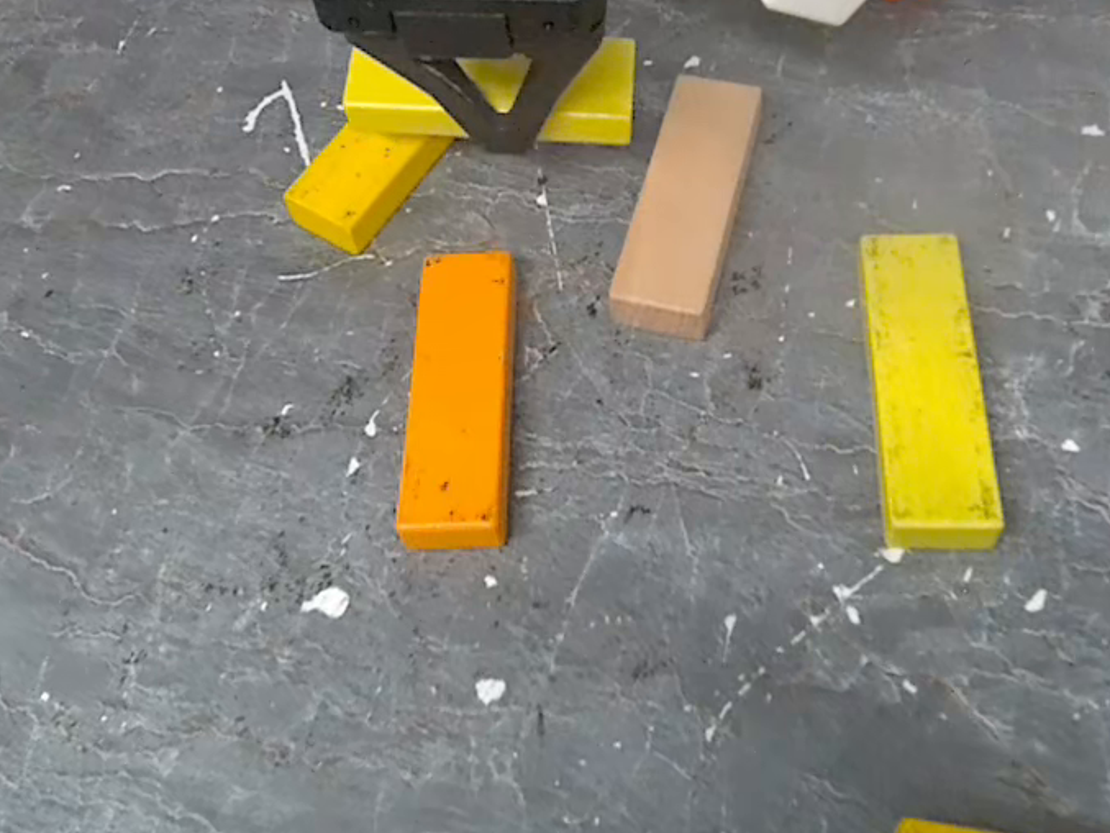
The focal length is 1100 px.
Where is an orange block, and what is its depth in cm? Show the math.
Pixel: (453, 509)
Edge pixels: (451, 548), (463, 254)
Size in pixels = sqrt((463 - 451)^2 + (548 - 254)^2) = 294 px
True size ≈ 8.7 cm
Distance from the camera = focal length * true size / size in pixels = 1100 * 8.7 / 294 = 32.6 cm
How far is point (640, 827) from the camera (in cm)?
26.7
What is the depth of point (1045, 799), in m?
0.26
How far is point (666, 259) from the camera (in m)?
0.34
